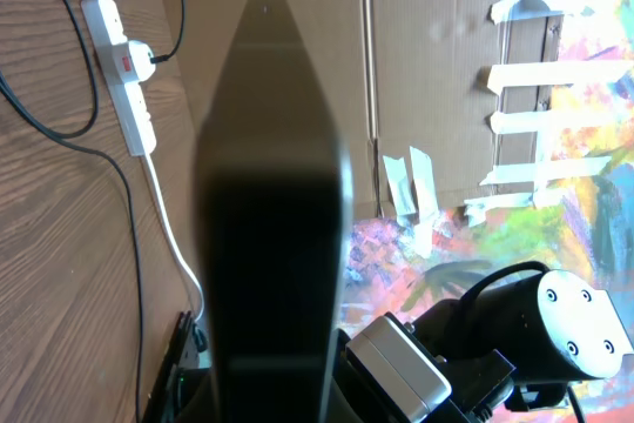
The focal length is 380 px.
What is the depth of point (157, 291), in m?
0.582
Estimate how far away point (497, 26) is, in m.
0.844
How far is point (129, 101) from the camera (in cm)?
52.0
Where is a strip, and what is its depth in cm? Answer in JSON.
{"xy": [573, 168], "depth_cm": 100.0}
